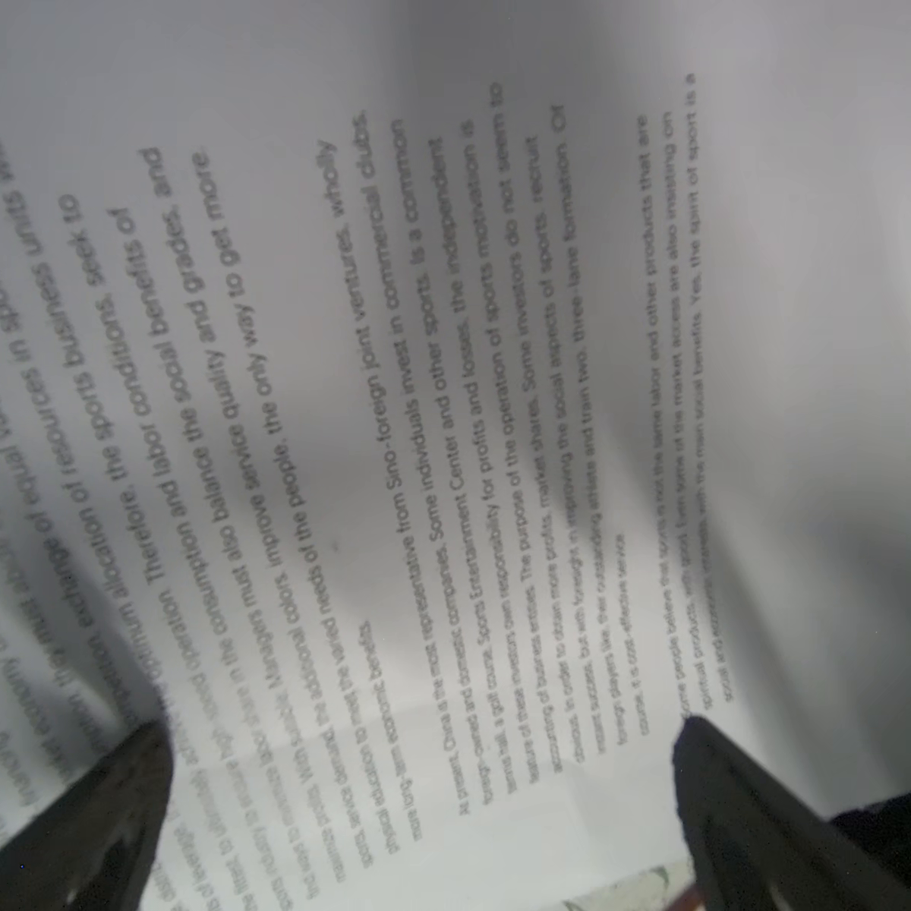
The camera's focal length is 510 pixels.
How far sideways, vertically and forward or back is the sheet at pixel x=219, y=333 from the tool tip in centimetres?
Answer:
3.0 to the left, 6.8 up and 1.7 forward
